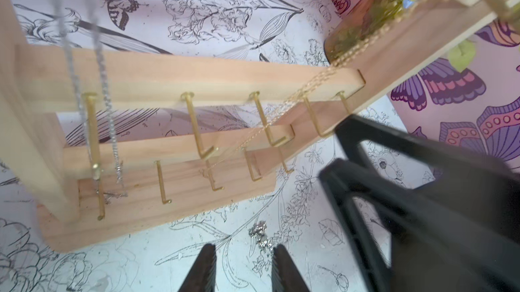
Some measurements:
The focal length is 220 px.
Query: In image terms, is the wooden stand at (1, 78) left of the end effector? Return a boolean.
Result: True
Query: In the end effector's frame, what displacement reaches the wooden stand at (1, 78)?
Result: 0.086 m left, 0.068 m up, 0.016 m forward
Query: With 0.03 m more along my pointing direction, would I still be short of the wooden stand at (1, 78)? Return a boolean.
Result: False
